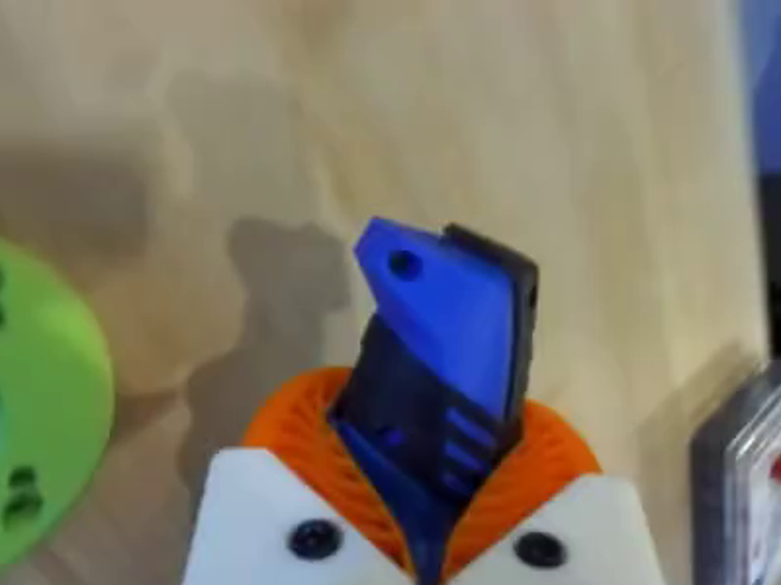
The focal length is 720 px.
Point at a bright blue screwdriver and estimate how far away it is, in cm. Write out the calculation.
Pixel: (437, 362)
Edges: (335, 401), (519, 429)
Size in pixels = sqrt((519 - 335)^2 + (429 - 401)^2) = 186 px
Actual size: about 4.5 cm
Depth = focal length * actual size / size in pixels = 720 * 4.5 / 186 = 17.4 cm
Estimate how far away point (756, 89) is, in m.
1.229
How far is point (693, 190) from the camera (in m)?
0.415
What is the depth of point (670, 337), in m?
0.425
